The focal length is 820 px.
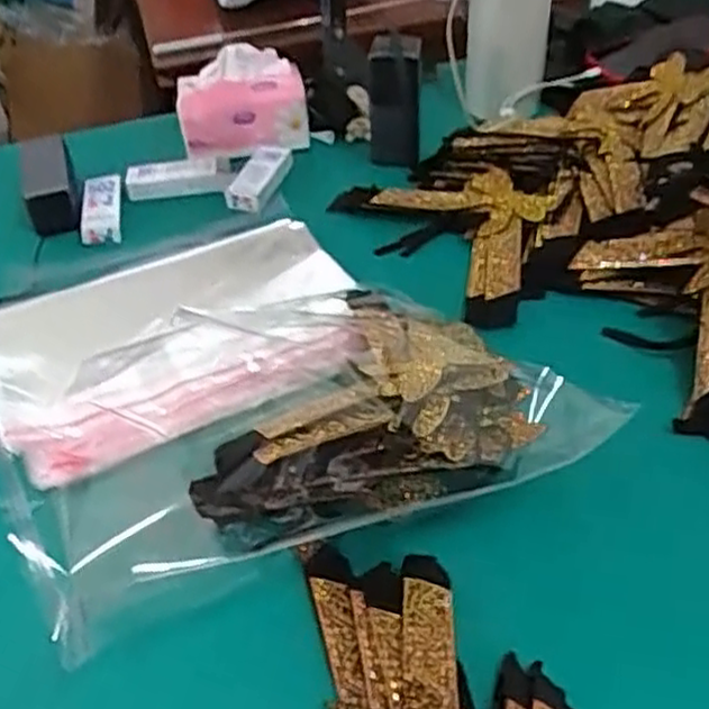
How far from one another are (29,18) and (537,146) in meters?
1.644

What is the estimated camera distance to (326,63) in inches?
44.59

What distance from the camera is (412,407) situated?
525mm

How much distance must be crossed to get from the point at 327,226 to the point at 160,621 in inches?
17.98

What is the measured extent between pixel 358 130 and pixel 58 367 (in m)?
0.478

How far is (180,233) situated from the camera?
874mm

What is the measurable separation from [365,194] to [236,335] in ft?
0.864

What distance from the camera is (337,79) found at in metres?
1.124

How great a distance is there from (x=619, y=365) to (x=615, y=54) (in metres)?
0.591

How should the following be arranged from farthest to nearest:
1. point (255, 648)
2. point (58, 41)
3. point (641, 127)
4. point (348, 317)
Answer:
point (58, 41)
point (641, 127)
point (348, 317)
point (255, 648)

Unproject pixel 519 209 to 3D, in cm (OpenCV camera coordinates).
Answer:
(16.6, -14.5, 82.7)

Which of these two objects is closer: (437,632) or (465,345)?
(437,632)

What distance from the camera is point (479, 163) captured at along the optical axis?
35.70 inches

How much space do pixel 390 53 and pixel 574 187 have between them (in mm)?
248

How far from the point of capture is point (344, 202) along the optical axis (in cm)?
90.6

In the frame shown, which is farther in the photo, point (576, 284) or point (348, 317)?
point (576, 284)

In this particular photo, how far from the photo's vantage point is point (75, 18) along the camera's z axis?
6.855 feet

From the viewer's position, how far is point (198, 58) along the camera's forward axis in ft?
3.816

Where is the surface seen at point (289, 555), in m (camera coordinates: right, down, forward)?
(-0.044, 0.135, 0.554)

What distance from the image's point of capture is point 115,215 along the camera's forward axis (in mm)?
865

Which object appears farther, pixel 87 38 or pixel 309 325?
pixel 87 38

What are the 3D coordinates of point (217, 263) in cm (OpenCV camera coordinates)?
(-13.4, -8.9, 80.6)

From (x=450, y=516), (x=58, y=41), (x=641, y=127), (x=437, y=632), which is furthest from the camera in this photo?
(x=58, y=41)
